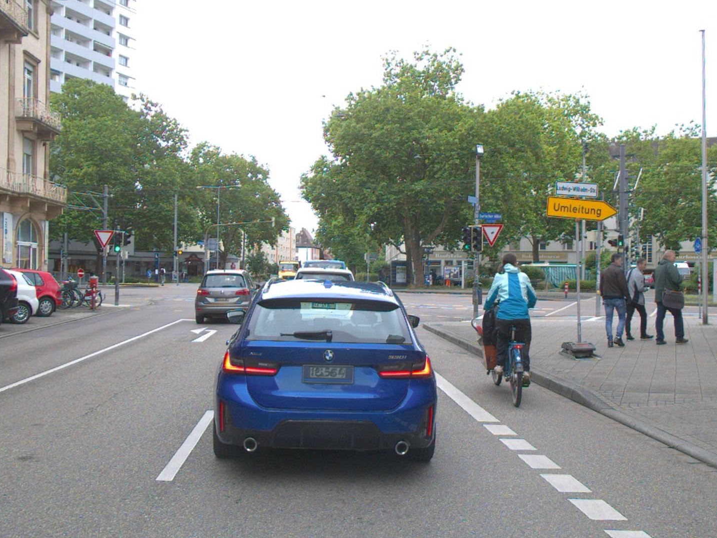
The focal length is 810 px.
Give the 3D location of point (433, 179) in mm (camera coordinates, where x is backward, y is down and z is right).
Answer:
(-71996, -7615, 6683)

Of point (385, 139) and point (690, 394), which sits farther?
point (385, 139)

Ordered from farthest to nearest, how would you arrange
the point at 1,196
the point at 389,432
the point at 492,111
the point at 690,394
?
the point at 492,111, the point at 1,196, the point at 690,394, the point at 389,432

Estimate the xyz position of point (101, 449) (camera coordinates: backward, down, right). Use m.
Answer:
(-6.95, 1.49, -2.23)

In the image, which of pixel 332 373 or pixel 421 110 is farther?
pixel 421 110

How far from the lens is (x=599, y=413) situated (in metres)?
9.42

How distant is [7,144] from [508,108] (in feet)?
157

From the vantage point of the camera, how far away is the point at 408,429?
572 centimetres

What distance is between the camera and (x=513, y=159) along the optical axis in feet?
226

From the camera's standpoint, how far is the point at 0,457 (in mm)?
6687

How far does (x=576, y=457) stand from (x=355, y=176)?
206 ft

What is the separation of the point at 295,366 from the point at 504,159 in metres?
64.3

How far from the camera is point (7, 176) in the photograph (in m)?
35.9

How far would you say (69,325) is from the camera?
907 inches

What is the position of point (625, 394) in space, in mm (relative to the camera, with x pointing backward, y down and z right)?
(-10159, 1493, 3335)

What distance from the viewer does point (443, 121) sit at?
71396mm

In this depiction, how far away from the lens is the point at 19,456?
6.67 metres

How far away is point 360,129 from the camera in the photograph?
2716 inches

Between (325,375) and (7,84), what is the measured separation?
119ft

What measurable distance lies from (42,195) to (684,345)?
107 ft

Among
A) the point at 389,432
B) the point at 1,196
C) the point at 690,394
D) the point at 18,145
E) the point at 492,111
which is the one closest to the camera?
the point at 389,432

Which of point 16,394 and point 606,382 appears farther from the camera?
point 606,382

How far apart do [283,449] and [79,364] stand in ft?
29.1
